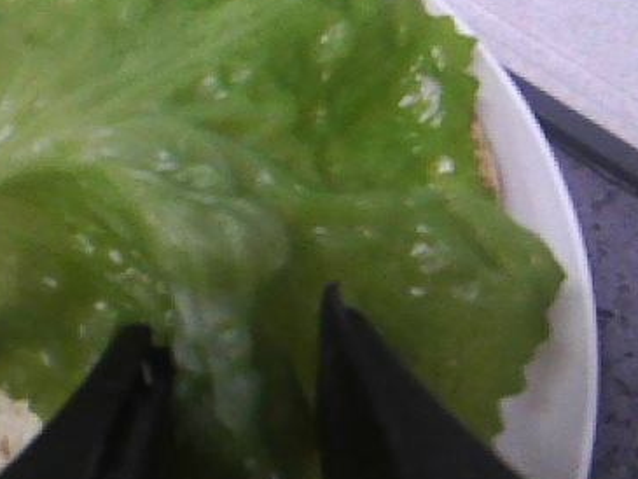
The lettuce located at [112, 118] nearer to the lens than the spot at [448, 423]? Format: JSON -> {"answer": false}
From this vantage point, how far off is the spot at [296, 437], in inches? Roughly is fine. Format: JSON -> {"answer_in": 4}
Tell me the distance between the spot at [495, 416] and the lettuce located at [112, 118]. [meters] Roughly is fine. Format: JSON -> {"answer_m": 0.07}
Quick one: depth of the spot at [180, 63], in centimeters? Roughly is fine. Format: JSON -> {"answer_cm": 12}
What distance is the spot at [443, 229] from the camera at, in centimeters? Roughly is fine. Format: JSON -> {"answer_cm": 13}
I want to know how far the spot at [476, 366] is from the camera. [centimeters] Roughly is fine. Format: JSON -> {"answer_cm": 13}
